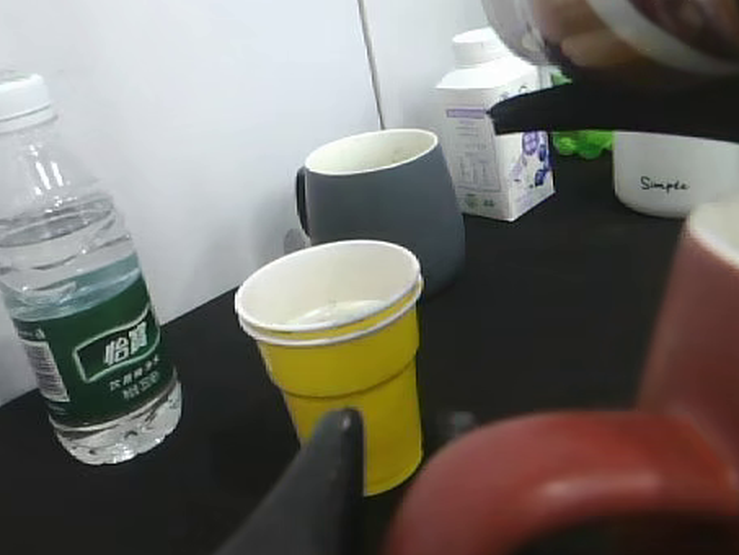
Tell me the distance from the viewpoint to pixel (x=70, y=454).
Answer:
0.384 meters
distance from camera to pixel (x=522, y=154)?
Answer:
0.541 meters
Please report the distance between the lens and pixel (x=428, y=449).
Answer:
0.335 meters
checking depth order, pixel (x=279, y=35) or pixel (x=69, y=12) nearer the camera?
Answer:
pixel (x=69, y=12)
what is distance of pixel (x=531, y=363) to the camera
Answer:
0.381 meters
